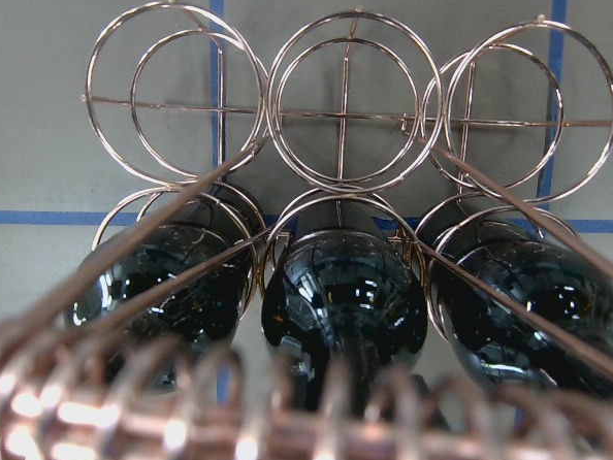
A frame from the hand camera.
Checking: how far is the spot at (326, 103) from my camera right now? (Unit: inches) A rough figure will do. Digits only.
13
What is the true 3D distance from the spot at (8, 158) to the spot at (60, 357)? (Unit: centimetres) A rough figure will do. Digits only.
29
